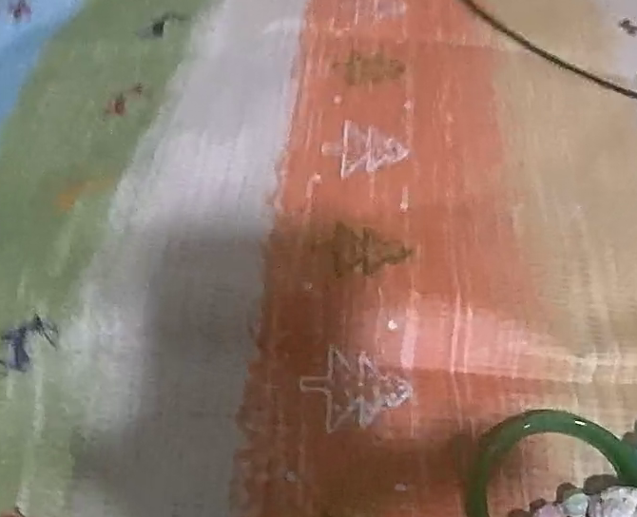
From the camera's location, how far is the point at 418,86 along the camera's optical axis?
0.32m

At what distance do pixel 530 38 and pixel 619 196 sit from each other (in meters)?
0.14

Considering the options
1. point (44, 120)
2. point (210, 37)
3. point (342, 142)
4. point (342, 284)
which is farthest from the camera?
point (210, 37)

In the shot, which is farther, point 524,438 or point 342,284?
point 342,284

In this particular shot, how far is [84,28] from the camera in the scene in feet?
1.22

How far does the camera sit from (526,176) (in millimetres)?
281

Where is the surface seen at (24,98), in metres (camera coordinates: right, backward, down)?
(-0.188, -0.332, -0.110)

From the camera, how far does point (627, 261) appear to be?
25.0 centimetres

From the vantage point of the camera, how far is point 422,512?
187 millimetres

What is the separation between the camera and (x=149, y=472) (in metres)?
0.20

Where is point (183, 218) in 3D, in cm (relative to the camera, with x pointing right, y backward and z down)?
(-6.1, -26.2, -2.0)

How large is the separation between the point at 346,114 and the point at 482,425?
17.6 cm

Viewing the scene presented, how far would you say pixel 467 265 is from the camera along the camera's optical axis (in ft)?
0.81

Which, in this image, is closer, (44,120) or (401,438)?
(401,438)

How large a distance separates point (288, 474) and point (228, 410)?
0.03m

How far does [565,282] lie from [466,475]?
0.333ft

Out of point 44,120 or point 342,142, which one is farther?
point 44,120

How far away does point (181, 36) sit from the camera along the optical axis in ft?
1.16

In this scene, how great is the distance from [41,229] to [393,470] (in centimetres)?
19.8

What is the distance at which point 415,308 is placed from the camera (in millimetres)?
235

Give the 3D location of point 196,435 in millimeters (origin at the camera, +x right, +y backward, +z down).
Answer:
(-46, -204, 63)

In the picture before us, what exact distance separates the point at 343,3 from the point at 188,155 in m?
0.17

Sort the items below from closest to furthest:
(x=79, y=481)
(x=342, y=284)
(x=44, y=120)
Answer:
(x=79, y=481) < (x=342, y=284) < (x=44, y=120)
